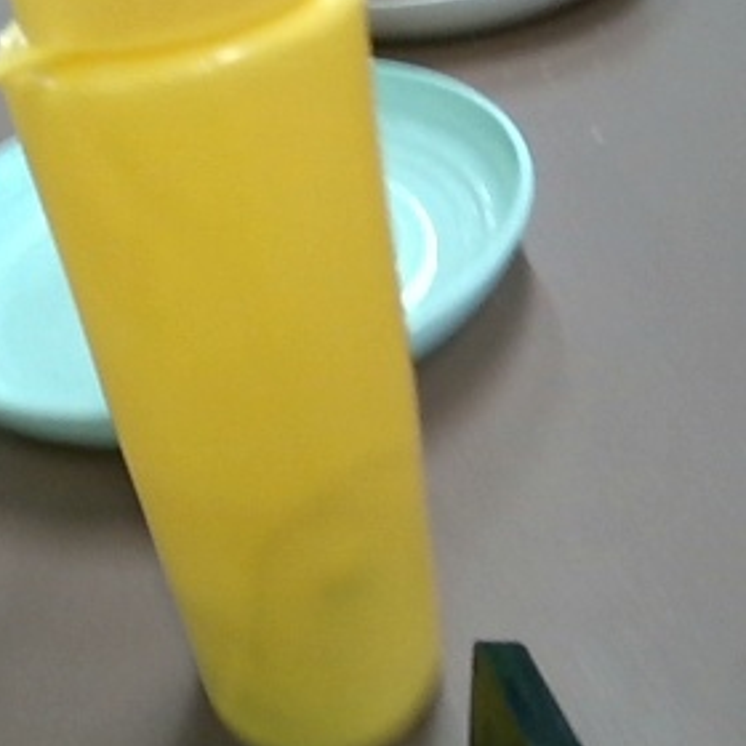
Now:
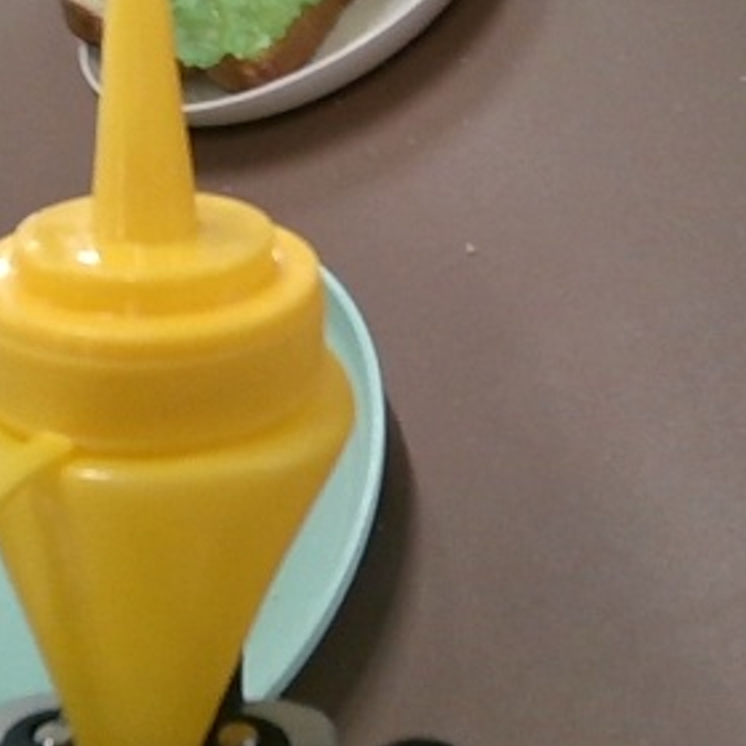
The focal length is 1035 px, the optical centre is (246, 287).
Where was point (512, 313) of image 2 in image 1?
[635, 180]
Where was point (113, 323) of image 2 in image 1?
moved
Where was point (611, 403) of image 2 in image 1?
[727, 242]
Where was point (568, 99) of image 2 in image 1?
[697, 63]
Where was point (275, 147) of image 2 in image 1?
[411, 62]
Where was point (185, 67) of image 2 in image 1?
out of view
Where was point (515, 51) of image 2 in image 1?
[649, 31]
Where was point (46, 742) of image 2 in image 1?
on the gripper
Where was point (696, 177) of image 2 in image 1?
out of view
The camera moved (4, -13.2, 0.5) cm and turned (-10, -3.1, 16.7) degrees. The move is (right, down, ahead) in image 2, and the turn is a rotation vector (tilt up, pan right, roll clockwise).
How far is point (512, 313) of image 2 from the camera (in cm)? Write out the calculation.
Same point in image 1: (635, 180)
Lens distortion: small
Without the rotation = (635, 180) rotated by (10, 3.1, -16.7) degrees = (641, -135)
Shift in y = -135 - 313 = -448 px
Pixels from centre = -135 - 287 = -422 px
Depth = (focal length · move down - pixels from centre · move ahead) / shift = (1035 · (-13.2) - (-422) · 0.5) / (-448) = (-13662 - (-211)) / (-448) = -13451 / (-448) = 30.0 cm
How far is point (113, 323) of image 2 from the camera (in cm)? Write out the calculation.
Same point in image 1: it moved, so can't triangulate
Depth by eye ≈ 9.8 cm
